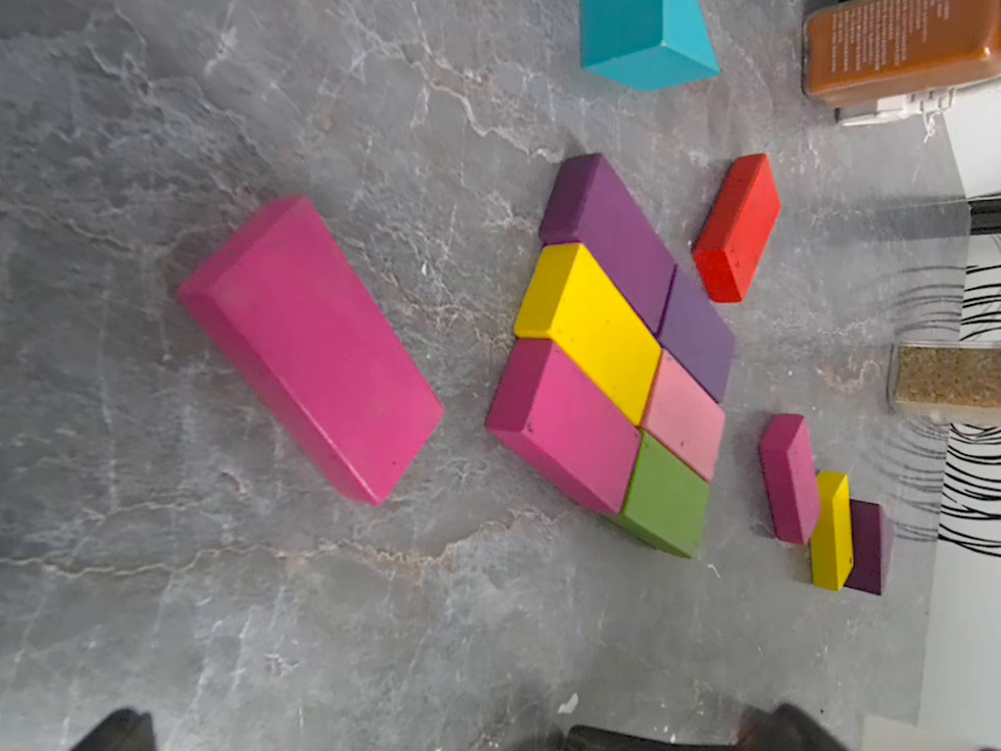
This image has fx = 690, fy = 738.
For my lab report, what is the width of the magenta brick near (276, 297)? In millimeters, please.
The magenta brick near (276, 297) is approximately 30 millimeters in width.
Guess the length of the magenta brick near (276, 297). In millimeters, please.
The overall length of the magenta brick near (276, 297) works out to 61 millimeters.
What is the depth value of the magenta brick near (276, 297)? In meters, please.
Seen from the camera, the magenta brick near (276, 297) lies at a depth of 0.133 meters.
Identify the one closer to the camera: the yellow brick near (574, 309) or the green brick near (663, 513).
Of the two, the yellow brick near (574, 309) and the green brick near (663, 513), the one nearest the camera is the yellow brick.
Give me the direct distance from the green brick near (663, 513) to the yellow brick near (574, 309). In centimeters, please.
The Euclidean distance from the green brick near (663, 513) to the yellow brick near (574, 309) measures 9.0 centimeters.
